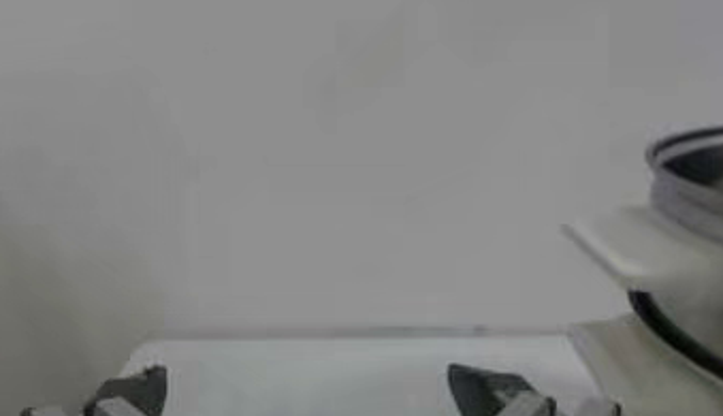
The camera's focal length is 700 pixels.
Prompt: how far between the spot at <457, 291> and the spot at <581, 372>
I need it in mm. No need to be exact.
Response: 127 mm.

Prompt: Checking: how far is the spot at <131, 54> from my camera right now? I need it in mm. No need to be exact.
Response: 616 mm.

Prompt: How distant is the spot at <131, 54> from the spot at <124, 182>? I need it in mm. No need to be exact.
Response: 119 mm.

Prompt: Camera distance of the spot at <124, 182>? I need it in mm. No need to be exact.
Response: 644 mm.

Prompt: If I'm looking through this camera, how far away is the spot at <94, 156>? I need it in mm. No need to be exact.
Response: 638 mm.

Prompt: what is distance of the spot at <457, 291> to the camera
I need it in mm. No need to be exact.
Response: 672 mm.

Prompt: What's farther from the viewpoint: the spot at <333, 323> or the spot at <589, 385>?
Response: The spot at <333, 323>.

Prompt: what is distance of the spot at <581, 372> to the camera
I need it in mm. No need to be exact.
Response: 607 mm.

